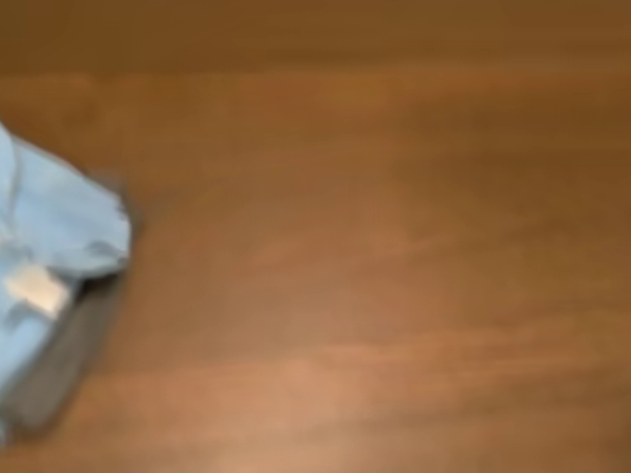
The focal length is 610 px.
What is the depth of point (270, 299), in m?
0.600
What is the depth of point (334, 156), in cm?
68.4
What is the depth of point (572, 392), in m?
0.593
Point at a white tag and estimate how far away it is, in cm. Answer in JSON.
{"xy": [36, 288], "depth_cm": 46.2}
